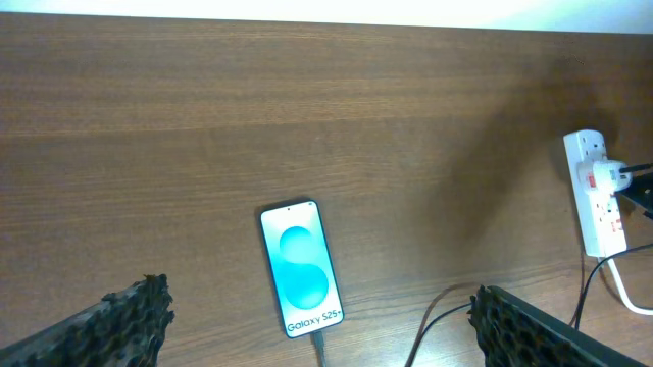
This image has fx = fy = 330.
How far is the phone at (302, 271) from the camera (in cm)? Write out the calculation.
Physical size ≈ 15.6 cm
Edge pixels: (287, 205), (316, 330)
Apparent size = √((316 - 287)² + (330 - 205)²) = 128 px
Distance = focal length × physical size / apparent size = 330 × 15.6 / 128 = 40.2 cm
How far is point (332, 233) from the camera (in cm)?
43.5
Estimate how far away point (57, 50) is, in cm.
38.3
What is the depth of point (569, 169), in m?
0.56
